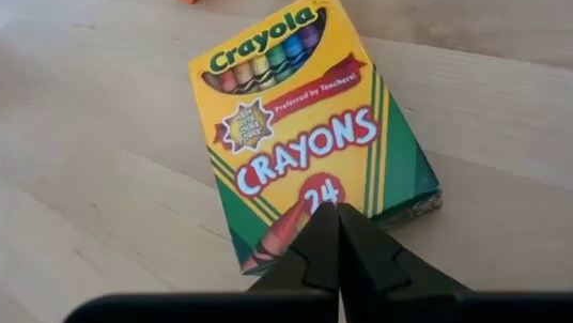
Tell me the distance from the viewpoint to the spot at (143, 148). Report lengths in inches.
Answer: 7.5
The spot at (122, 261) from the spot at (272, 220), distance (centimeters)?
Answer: 9.6
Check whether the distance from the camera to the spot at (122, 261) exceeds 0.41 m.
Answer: no
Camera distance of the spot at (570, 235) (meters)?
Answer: 0.107
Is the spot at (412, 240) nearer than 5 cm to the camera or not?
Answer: no
